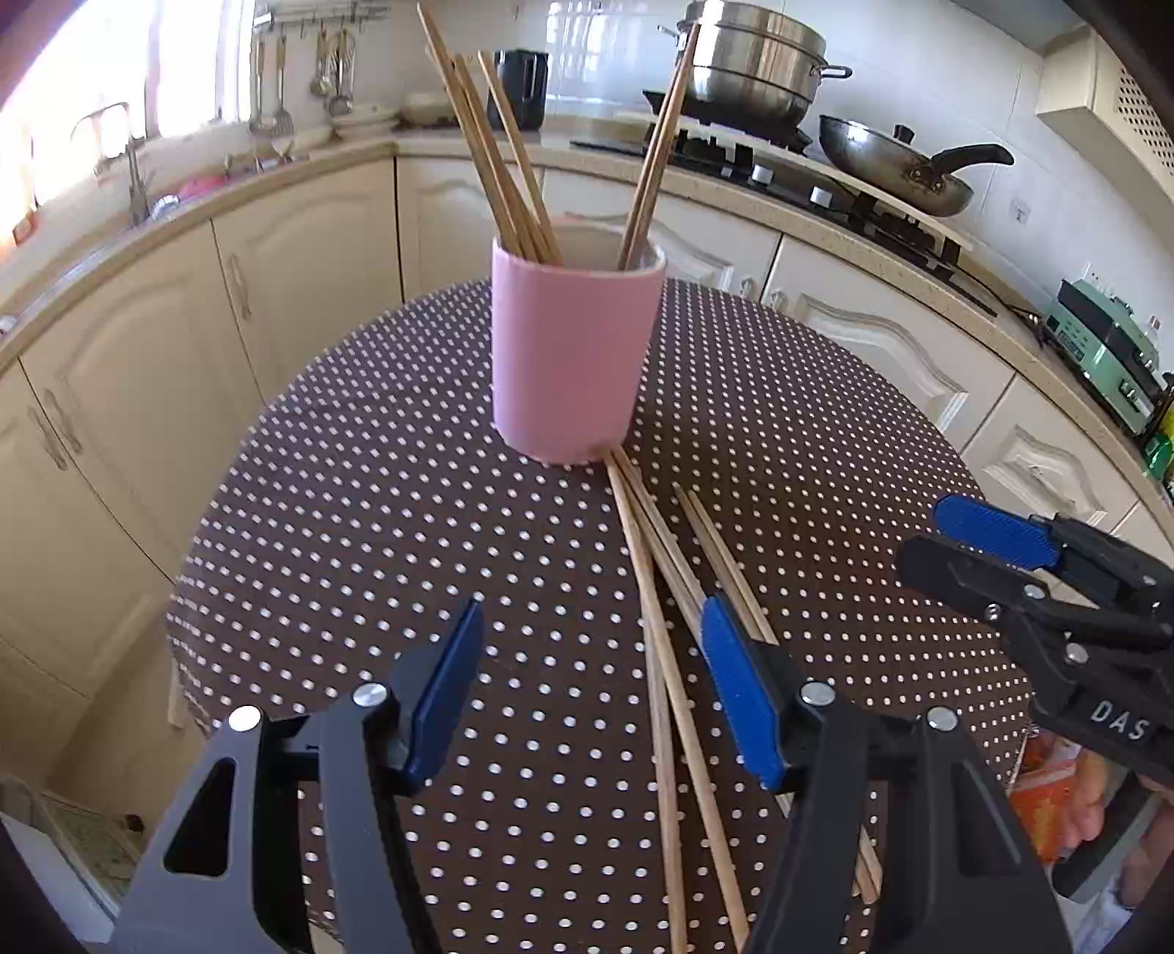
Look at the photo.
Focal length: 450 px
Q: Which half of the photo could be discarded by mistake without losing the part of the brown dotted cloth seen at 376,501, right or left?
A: Right
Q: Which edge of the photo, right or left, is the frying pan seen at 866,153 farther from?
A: Left
